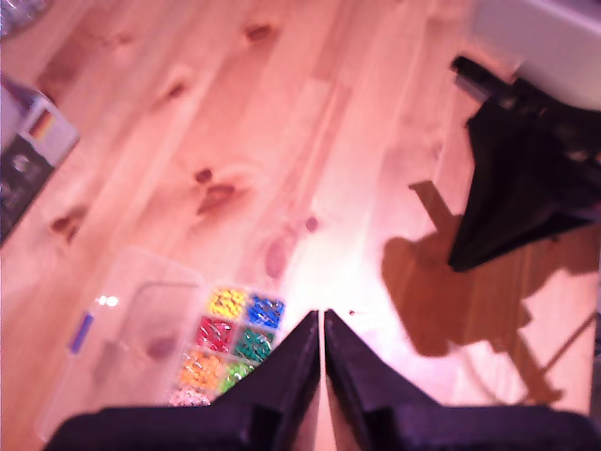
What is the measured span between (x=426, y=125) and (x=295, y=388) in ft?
1.119

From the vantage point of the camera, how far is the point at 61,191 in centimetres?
38.2

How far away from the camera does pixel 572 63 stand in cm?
14.1

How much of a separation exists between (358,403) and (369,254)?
0.856 ft

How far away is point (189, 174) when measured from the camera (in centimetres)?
38.0

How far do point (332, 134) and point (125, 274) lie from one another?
8.43 inches

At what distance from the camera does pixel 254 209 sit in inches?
14.21

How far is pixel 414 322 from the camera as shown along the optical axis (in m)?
0.312

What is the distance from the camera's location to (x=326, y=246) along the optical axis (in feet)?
1.123

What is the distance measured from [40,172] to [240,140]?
178mm

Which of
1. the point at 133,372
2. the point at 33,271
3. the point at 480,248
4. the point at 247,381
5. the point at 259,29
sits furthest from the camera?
the point at 259,29

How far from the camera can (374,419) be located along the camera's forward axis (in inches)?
2.60

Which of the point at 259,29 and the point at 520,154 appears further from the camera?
the point at 259,29

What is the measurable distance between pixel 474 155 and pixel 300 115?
206mm

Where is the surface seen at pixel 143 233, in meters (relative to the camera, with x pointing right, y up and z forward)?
(-0.138, -0.002, 0.359)

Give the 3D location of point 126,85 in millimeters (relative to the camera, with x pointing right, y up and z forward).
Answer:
(-181, 145, 428)

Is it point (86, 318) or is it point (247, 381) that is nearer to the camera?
point (247, 381)

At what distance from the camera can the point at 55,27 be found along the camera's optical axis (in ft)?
1.549

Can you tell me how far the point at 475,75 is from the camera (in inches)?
9.80

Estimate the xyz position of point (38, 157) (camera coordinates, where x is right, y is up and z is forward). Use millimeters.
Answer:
(-233, 63, 370)

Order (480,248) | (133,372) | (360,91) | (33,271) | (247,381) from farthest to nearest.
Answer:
(360,91) > (33,271) > (133,372) > (480,248) > (247,381)

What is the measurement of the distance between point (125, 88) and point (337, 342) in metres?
0.409

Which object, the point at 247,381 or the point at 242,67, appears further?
the point at 242,67
